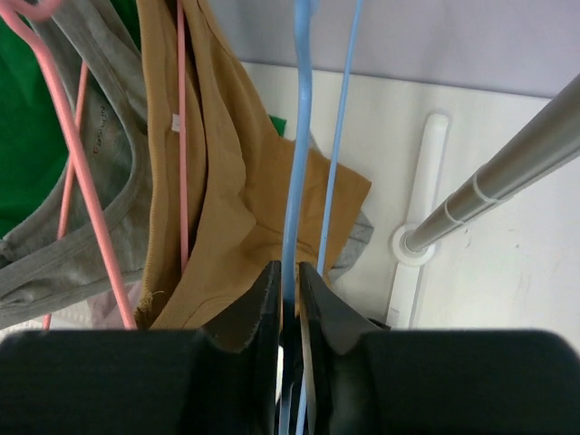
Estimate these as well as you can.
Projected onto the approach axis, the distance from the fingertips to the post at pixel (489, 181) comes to 1.6 in.
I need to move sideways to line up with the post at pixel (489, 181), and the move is 3.7 in to the right.
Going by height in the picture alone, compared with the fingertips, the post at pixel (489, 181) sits higher.
